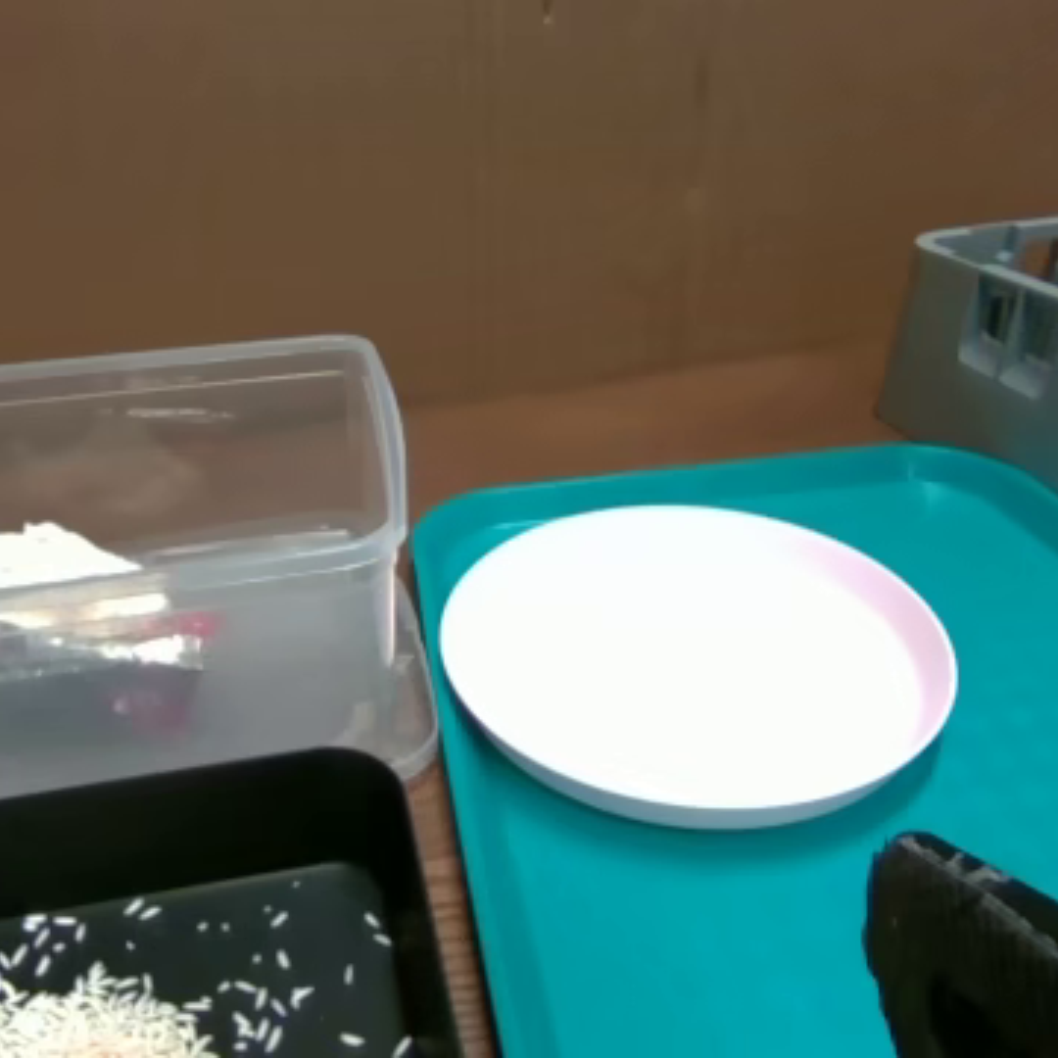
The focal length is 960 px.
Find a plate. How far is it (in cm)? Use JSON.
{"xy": [697, 662], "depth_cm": 37.1}
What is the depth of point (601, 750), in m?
0.33
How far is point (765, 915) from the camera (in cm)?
27.9
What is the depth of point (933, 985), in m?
0.08
